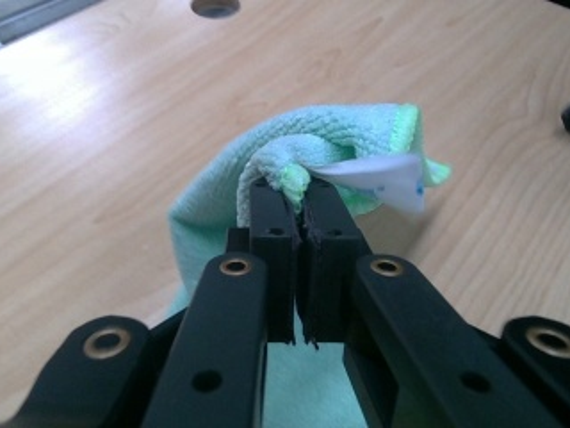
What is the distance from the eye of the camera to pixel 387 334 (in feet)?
0.212

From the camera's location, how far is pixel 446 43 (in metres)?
0.367

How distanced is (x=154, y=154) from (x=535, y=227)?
0.864 ft

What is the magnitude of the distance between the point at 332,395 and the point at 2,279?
0.195m

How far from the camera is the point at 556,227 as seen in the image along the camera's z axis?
264 millimetres

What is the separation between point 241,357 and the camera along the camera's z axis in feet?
0.182

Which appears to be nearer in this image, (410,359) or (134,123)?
(410,359)

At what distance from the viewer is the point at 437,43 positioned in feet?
1.201

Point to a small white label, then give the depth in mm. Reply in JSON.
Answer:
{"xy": [380, 177], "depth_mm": 117}

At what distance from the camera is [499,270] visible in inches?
9.55

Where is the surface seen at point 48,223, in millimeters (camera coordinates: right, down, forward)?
(-149, 6, 235)

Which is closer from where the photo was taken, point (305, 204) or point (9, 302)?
point (305, 204)

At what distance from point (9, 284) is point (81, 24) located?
0.257 meters

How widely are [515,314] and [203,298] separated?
8.70 inches

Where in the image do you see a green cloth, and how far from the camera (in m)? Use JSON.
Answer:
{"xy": [314, 134], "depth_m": 0.137}

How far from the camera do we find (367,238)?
247 millimetres

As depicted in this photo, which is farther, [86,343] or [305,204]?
[305,204]

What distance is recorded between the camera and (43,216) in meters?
0.238

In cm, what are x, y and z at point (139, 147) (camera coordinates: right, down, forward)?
(-10.5, -4.8, 27.4)
